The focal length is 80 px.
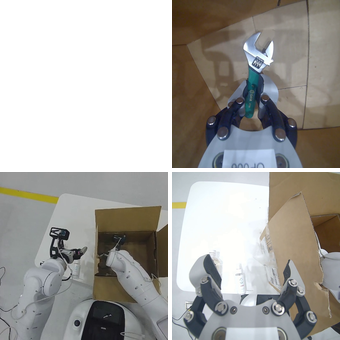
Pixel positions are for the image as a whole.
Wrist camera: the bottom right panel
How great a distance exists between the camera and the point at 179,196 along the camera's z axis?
0.933 m

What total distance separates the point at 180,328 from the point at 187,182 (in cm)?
204.9

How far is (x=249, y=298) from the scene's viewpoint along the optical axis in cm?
72.0

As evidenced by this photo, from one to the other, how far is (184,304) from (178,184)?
173.7 cm

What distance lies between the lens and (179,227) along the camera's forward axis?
0.893m

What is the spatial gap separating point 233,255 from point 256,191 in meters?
0.374

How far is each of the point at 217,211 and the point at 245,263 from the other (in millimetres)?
308

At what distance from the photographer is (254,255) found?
387 mm

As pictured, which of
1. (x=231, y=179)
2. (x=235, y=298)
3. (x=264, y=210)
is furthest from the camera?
(x=231, y=179)

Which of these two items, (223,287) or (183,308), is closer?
(223,287)

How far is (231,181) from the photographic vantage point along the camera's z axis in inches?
43.71

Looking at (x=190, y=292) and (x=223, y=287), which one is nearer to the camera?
(x=223, y=287)

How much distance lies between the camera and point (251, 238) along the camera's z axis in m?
0.391

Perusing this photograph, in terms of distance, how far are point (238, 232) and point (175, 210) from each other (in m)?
1.276

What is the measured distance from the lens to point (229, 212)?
0.384 meters

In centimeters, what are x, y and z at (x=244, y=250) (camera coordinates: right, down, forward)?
(-6.0, -2.6, 38.2)

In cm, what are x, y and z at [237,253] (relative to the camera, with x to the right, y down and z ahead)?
(-9.2, -1.4, 37.6)

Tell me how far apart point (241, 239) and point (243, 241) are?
0.037 feet

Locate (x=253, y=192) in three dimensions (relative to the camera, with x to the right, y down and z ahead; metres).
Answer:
(-0.011, -0.351, 0.411)

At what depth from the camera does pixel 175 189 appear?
93.1 centimetres

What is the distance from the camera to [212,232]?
1.197 feet

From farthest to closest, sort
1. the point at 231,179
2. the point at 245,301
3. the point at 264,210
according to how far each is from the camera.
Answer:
1. the point at 231,179
2. the point at 245,301
3. the point at 264,210

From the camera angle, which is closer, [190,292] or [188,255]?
[188,255]
